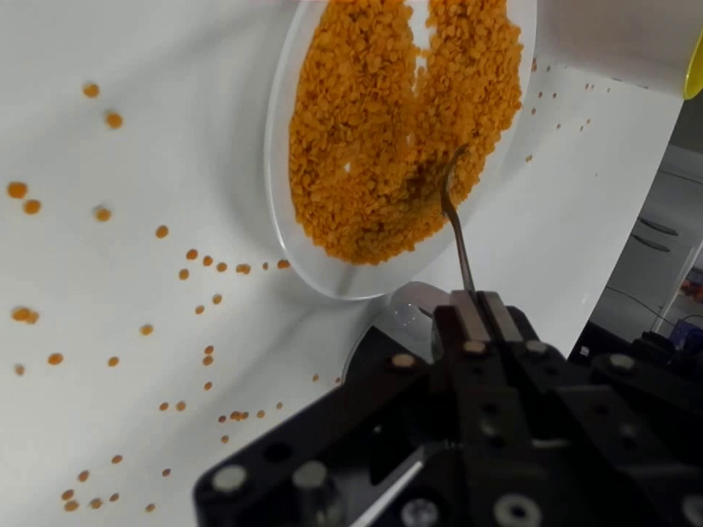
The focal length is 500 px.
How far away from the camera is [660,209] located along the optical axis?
2.136 meters

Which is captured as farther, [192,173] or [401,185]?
[401,185]

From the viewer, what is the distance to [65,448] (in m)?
0.192

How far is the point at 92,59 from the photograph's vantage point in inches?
5.52

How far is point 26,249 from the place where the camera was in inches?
5.92

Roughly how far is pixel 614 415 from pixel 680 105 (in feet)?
2.453

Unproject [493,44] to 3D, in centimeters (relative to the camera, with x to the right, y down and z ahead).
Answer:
(7.1, -10.9, 24.5)

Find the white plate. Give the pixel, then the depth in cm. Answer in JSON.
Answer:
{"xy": [326, 274], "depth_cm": 23.6}

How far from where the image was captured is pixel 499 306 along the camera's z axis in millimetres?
150

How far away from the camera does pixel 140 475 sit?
0.227m

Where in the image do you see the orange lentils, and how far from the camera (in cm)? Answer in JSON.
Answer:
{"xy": [354, 147], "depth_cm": 21.8}

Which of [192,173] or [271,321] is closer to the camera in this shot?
[192,173]

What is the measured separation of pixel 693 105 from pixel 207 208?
250.4 cm

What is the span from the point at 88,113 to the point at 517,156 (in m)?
0.295

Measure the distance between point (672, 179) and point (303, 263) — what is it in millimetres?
2280

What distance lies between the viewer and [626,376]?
4.41 inches

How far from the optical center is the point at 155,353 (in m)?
0.202

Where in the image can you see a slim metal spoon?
(455,226)

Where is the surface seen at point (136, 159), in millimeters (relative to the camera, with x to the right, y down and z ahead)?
(-67, -33, 161)

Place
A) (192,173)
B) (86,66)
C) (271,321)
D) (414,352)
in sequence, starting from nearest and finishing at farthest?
(86,66) < (192,173) < (271,321) < (414,352)
